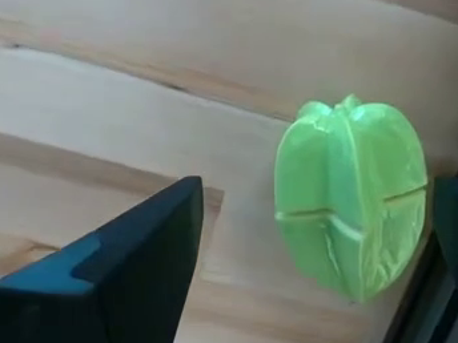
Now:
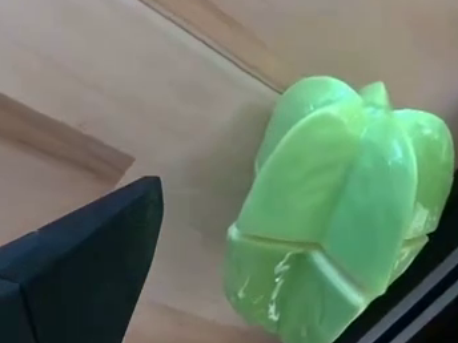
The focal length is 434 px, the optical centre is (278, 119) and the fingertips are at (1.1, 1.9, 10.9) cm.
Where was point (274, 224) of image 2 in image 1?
[297, 201]
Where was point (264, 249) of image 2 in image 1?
[302, 220]
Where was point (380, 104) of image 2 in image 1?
[348, 107]
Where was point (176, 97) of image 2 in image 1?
[235, 145]
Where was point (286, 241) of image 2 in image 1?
[309, 212]
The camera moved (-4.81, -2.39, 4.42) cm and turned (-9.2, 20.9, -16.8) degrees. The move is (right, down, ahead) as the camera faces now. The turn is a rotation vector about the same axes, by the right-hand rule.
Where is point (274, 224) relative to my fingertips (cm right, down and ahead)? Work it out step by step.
Same point in image 1: (297, 201)
Lens distortion: small
With the camera's turn undone = (297, 201) rotated by (9.2, -20.9, 16.8) degrees = (121, 111)
Disparity in x = 121 - 274 = -153 px
Pixels from centre = 121 - 278 = -157 px
Depth = (focal length * move right - pixels from centre * move ahead) / disparity = (434 * (-4.81) - (-157) * 4.42) / (-153) = (-2087.54 - (-693.94)) / (-153) = -1393.6 / (-153) = 9.1 cm
Right of the camera = (x - centre x) * depth / focal length = (274 - 278) * 9.1 / 434 = -0.1 cm
Down from the camera = (y - centre y) * depth / focal length = (224 - 119) * 9.1 / 434 = 2.2 cm
Offset = (right, down, depth) - fingertips = (-0.1, 2.2, 9.1) - (1.1, 1.9, 10.9) = (-1.2, 0.3, -1.8) cm
Is that point where the fingertips would close? yes
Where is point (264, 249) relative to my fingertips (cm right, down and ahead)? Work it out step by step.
Same point in image 1: (302, 220)
Lens distortion: small
With the camera's turn undone = (302, 220) rotated by (9.2, -20.9, 16.8) degrees = (121, 131)
Disparity in x = 121 - 264 = -143 px
Pixels from centre = 121 - 278 = -157 px
Depth = (focal length * move right - pixels from centre * move ahead) / disparity = (434 * (-4.81) - (-157) * 4.42) / (-143) = (-2087.54 - (-693.94)) / (-143) = -1393.6 / (-143) = 9.7 cm
Right of the camera = (x - centre x) * depth / focal length = (264 - 278) * 9.7 / 434 = -0.3 cm
Down from the camera = (y - centre y) * depth / focal length = (249 - 119) * 9.7 / 434 = 2.9 cm
Offset = (right, down, depth) - fingertips = (-0.3, 2.9, 9.7) - (1.1, 1.9, 10.9) = (-1.4, 1.0, -1.2) cm
Is that point where the fingertips would close? yes
